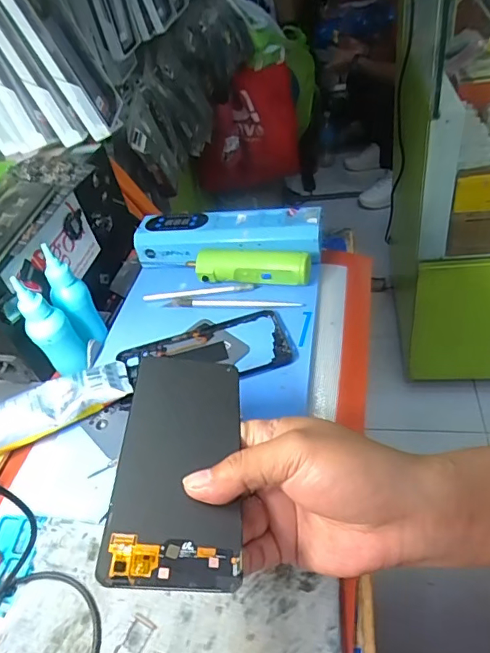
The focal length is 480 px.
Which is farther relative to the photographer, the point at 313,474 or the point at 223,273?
the point at 223,273

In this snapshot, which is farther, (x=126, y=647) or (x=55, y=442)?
(x=55, y=442)

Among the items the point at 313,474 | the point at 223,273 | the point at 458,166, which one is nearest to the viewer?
the point at 313,474

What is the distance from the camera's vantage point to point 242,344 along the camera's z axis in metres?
0.45

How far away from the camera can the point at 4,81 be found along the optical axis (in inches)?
18.71

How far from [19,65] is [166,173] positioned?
1.212 feet

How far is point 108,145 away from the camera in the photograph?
76.7 centimetres

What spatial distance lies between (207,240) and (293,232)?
0.10 m

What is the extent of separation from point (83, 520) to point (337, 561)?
19.2cm

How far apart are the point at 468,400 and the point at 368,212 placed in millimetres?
1104

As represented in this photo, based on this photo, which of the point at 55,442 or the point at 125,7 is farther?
the point at 125,7

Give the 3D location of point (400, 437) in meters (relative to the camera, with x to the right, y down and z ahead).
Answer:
(0.409, 0.293, 1.251)

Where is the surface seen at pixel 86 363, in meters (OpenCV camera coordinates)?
(-0.151, 0.035, 0.452)

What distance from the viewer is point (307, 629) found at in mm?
283

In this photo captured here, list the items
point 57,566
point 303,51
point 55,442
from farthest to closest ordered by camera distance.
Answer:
point 303,51, point 55,442, point 57,566

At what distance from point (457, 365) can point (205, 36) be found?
108.1cm

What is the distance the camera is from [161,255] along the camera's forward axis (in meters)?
0.55

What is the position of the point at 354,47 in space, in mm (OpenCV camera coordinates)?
(468, -1193, 2034)

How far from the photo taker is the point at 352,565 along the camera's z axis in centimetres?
25.1

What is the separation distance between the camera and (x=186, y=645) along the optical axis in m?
0.29

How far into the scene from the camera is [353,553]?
0.25 meters

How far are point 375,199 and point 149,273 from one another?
1739 millimetres

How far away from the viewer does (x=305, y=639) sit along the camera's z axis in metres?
0.28
